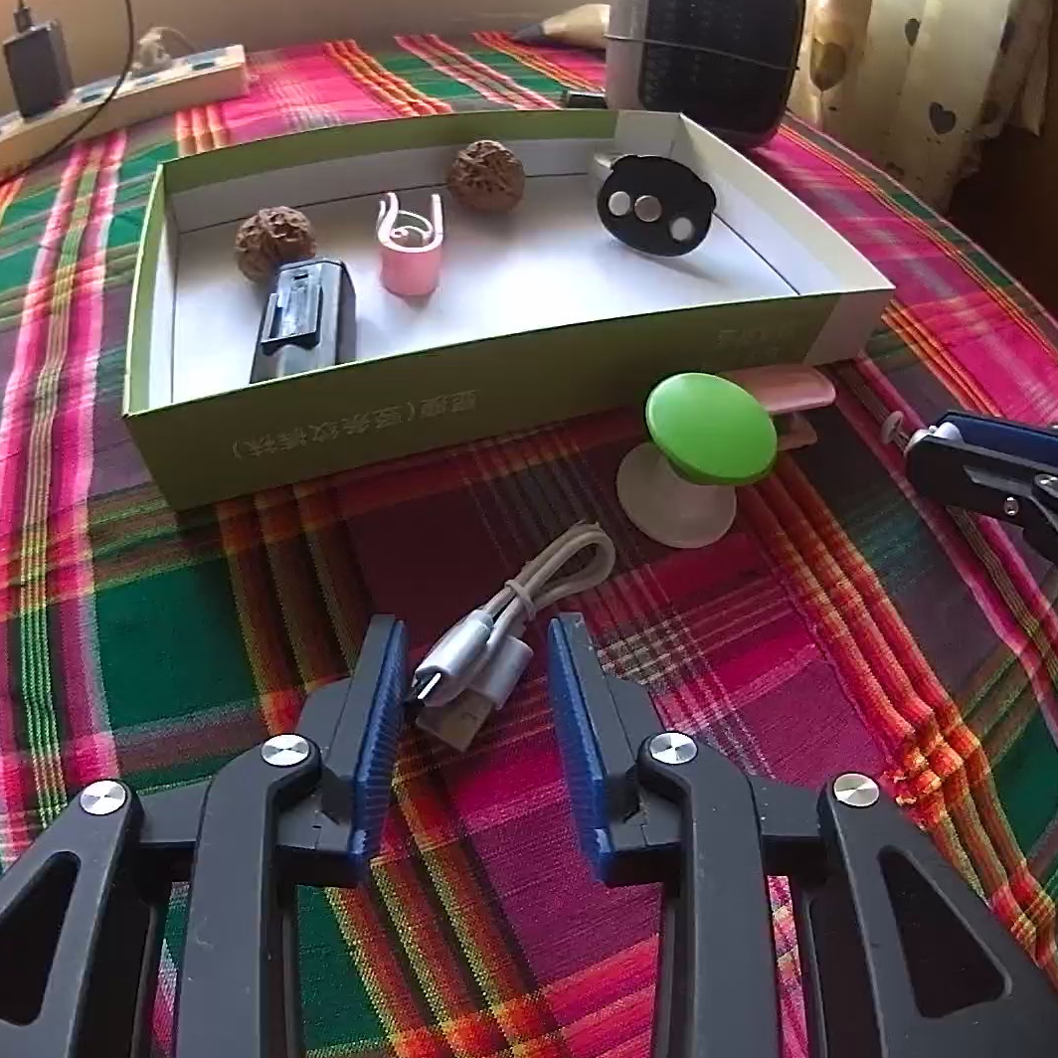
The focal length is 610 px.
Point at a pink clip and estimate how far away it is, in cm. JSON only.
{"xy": [411, 249], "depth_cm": 18.7}
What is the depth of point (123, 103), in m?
0.31
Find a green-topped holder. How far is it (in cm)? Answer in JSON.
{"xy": [709, 428], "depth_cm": 13.4}
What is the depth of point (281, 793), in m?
0.07
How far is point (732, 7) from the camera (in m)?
0.24
